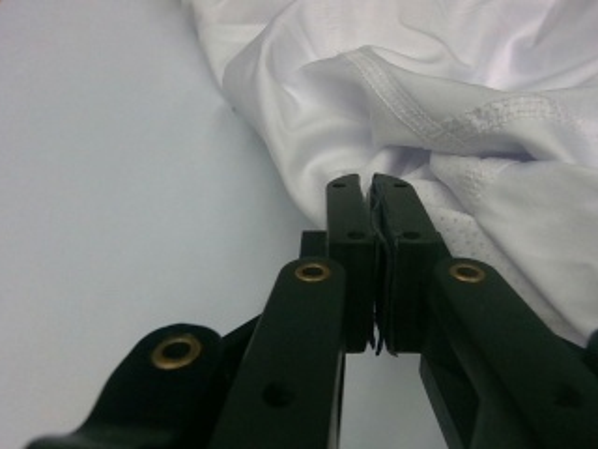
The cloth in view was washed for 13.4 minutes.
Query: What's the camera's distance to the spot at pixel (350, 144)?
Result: 134 mm.
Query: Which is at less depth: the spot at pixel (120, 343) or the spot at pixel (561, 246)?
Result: The spot at pixel (561, 246).
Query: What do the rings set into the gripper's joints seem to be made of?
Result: Brass or a similar metal
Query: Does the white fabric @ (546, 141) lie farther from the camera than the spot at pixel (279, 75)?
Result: No.
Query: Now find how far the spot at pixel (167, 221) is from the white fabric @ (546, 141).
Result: 140 mm.
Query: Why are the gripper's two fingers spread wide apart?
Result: They aren't spread wide apart; the two fingers are closed together.
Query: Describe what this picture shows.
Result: A dark robot gripper with its fingers closed is positioned over a pale surface, next to a crumpled white cloth.
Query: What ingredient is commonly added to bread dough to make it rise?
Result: Yeast
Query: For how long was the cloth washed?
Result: 13.4 minutes
